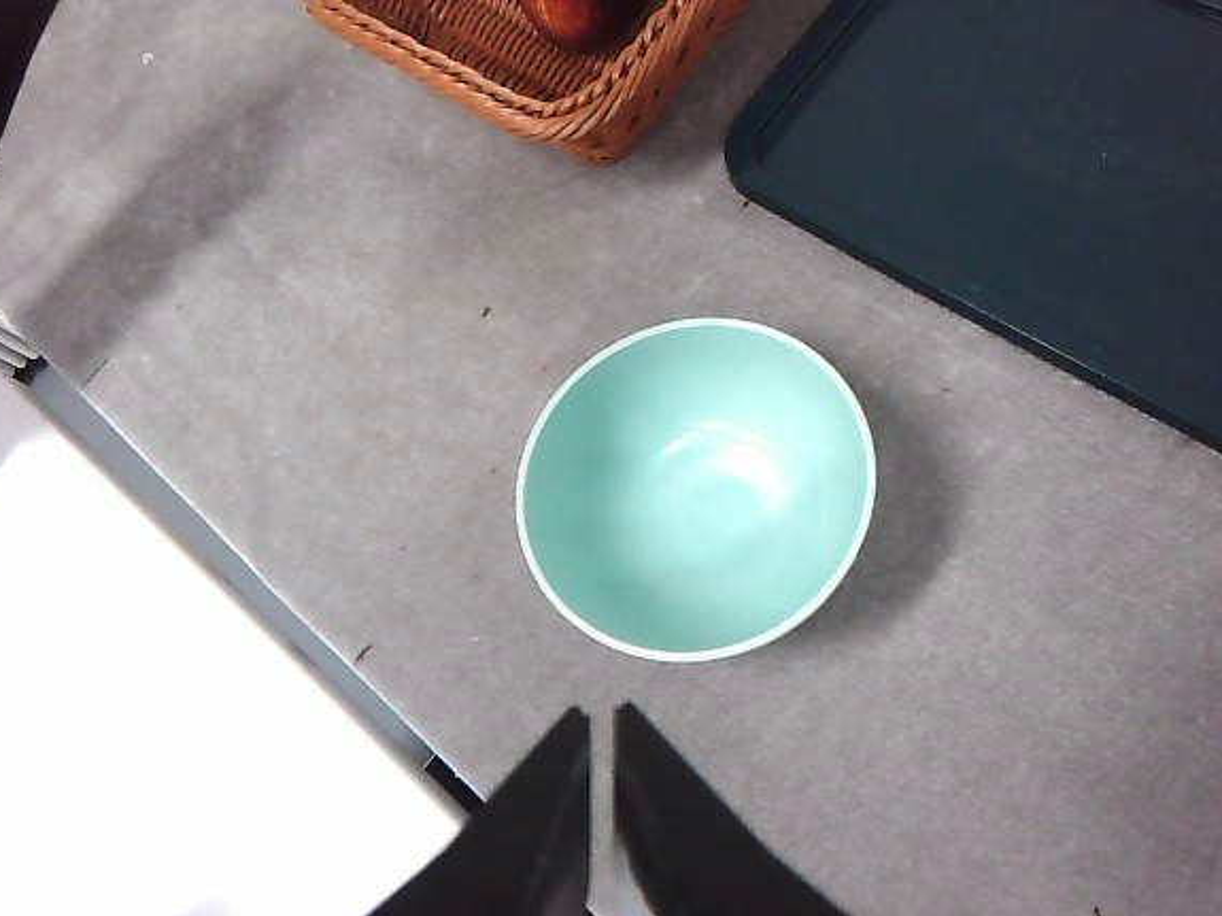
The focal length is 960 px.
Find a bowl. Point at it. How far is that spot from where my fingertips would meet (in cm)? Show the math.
Where the fingertips would meet: pixel (604, 737), depth ≈ 12.3 cm
Bowl: pixel (698, 489), depth ≈ 37.2 cm
Forward = object depth - fingertip depth = 37.2 - 12.3 = 24.9 cm
Right of the fingertips ≈ 3.8 cm
Down from the fingertips ≈ -3.6 cm
Total distance = sqrt(forward^2 + right^2 + down^2) = sqrt(24.9^2 + 3.8^2 + (-3.6)^2) = 25.4 cm
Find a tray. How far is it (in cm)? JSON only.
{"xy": [1046, 168], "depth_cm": 36.9}
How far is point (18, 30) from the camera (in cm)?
37.5
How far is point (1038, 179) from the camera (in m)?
0.369
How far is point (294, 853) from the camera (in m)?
0.371
